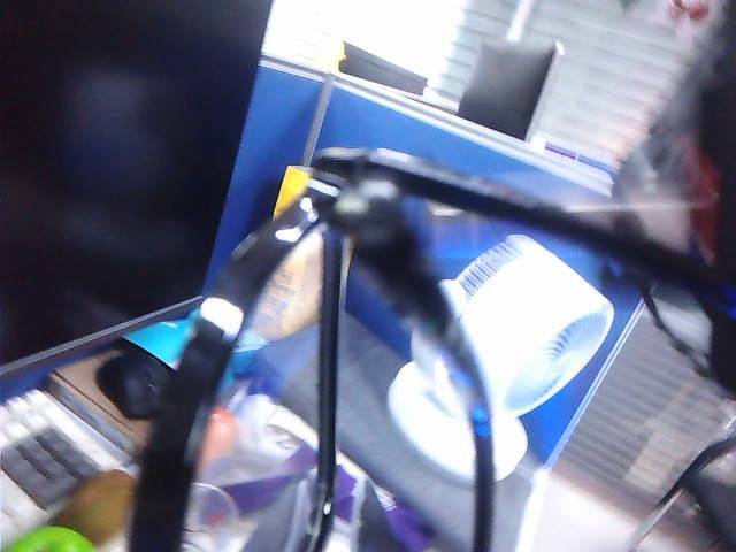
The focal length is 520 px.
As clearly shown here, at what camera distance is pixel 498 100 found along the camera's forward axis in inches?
34.23

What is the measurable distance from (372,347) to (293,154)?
343 millimetres

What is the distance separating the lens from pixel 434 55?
190.5 cm

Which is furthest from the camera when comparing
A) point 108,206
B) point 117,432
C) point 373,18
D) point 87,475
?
point 373,18

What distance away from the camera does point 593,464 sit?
6.778 ft

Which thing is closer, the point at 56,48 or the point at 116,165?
the point at 56,48

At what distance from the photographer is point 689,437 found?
1899mm

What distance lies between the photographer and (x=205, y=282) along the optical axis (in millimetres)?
608

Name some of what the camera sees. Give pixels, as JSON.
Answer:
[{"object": "glasses", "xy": [346, 220]}]

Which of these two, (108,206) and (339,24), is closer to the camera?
(108,206)

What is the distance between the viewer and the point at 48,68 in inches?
12.81

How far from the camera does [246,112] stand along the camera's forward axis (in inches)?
20.83

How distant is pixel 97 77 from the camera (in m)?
0.36

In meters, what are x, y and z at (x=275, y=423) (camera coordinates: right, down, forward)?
(-0.126, 0.180, 0.641)

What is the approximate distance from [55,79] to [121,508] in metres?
0.37

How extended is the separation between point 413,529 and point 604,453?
1.71m

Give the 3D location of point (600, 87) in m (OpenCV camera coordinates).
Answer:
(0.720, -0.613, 1.696)

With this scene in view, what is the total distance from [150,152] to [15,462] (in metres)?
0.32
